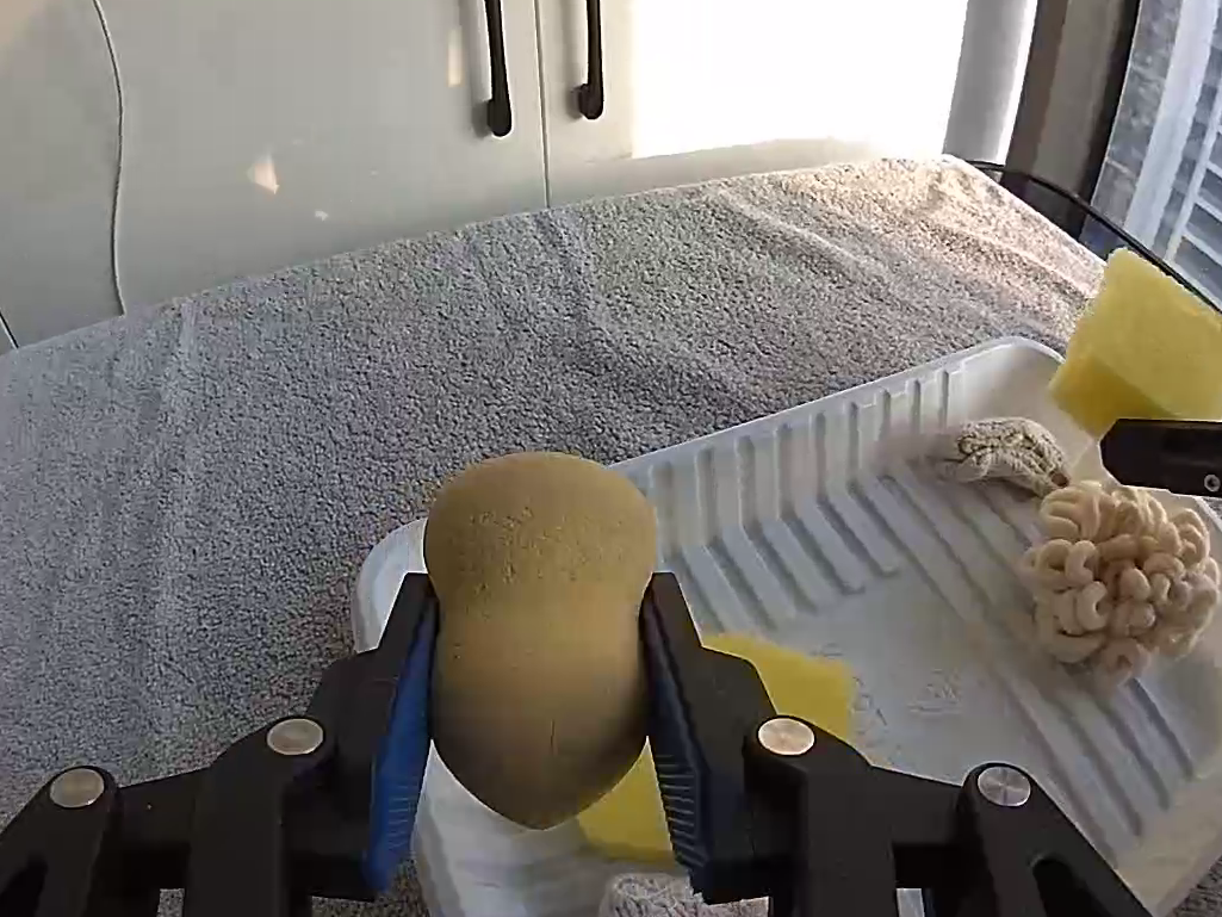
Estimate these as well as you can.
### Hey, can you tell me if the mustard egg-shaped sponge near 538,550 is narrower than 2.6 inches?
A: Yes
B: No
A

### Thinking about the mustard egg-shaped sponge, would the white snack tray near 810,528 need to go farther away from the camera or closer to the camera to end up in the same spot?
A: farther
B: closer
B

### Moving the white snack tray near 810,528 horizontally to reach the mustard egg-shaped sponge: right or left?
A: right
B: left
B

